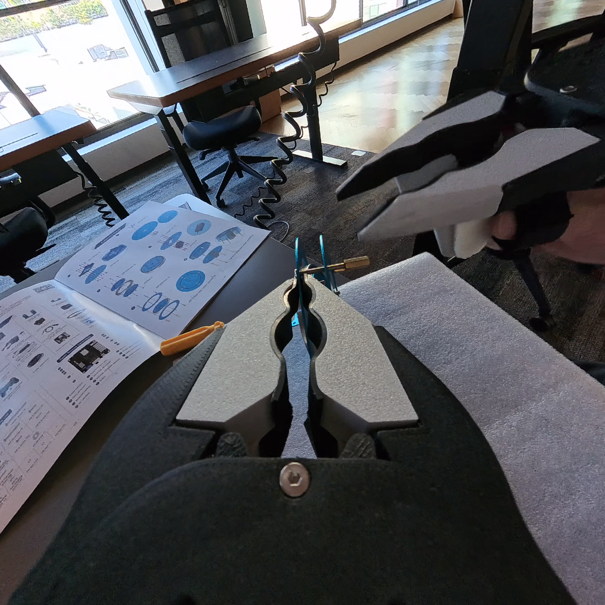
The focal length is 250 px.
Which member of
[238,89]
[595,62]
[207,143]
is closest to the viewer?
[595,62]

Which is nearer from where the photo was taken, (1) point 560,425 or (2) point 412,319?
(1) point 560,425

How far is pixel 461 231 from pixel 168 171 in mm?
3103

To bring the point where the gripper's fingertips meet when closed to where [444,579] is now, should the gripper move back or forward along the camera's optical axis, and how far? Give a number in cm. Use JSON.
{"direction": "back", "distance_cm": 11.4}

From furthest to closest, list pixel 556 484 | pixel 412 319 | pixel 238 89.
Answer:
1. pixel 238 89
2. pixel 412 319
3. pixel 556 484

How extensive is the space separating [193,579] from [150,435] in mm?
32

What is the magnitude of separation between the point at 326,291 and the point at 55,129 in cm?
130.6

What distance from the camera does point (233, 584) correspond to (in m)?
0.04

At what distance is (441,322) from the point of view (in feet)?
0.78

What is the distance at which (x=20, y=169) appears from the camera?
848mm

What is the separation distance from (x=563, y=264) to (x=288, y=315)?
1483 millimetres

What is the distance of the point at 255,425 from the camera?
7.0 centimetres

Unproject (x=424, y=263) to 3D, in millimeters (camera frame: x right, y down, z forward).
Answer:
(137, -43, 285)

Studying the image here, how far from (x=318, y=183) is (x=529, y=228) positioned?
1941 millimetres

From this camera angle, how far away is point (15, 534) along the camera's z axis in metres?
0.20

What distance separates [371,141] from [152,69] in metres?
2.41

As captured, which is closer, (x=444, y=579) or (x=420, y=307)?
(x=444, y=579)

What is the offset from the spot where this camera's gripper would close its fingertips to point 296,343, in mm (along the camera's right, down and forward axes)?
(-6, 55, 99)

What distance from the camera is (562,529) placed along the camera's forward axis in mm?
143

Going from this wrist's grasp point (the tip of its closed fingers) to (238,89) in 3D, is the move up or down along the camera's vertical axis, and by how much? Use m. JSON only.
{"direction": "up", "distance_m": 0.966}

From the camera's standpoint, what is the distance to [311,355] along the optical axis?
0.16 metres

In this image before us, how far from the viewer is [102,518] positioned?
4.8 centimetres

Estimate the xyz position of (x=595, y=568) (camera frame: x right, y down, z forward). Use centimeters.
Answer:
(15.3, 13.9, 13.3)

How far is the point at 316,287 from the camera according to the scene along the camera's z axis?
0.390 feet

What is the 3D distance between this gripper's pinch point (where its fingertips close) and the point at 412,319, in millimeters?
144

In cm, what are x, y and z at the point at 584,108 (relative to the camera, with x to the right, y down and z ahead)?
(12.7, -8.8, 11.5)

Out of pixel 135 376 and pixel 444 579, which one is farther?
pixel 135 376
